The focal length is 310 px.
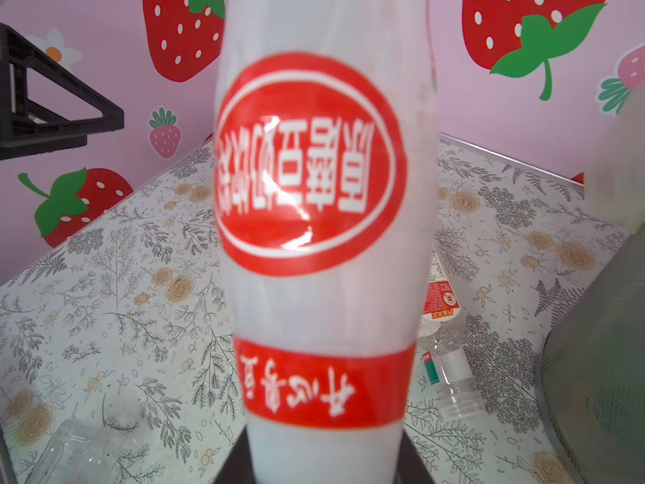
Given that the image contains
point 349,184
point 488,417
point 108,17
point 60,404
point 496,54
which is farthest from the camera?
point 108,17

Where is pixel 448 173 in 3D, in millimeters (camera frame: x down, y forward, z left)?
(-104, 496, -205)

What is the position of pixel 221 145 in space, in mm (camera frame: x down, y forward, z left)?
(-18, 61, 20)

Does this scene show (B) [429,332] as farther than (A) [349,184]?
Yes

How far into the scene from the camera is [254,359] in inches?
2.46

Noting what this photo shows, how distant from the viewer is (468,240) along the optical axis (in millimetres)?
419

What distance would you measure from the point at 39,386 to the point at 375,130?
51.6cm

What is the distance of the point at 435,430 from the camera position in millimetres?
298

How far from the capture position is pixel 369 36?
55mm

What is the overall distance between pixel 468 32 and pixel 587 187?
365mm

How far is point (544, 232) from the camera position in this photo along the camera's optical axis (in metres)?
0.410

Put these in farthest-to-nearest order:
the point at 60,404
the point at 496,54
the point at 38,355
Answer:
1. the point at 496,54
2. the point at 38,355
3. the point at 60,404

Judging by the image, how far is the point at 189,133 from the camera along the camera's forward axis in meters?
0.671

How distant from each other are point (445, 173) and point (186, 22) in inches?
21.17

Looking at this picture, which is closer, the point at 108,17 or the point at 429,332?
the point at 429,332

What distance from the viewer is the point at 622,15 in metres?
0.344

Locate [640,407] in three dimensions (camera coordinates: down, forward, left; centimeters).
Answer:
(9.6, 18.7, -19.6)

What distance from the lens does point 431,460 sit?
11.22 inches

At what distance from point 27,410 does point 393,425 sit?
1.617 ft

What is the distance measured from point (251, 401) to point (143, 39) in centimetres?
66.2

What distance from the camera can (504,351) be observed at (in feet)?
1.085

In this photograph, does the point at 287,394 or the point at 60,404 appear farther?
the point at 60,404
